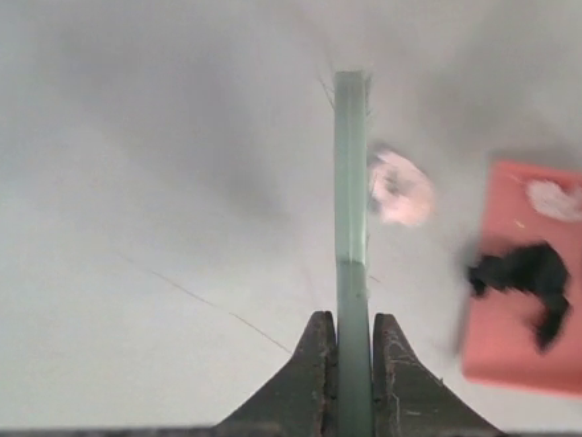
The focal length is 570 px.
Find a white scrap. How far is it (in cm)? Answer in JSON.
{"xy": [401, 188], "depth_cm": 36.3}
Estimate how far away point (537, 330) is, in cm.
37.4
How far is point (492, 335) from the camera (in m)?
0.370
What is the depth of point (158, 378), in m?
0.330
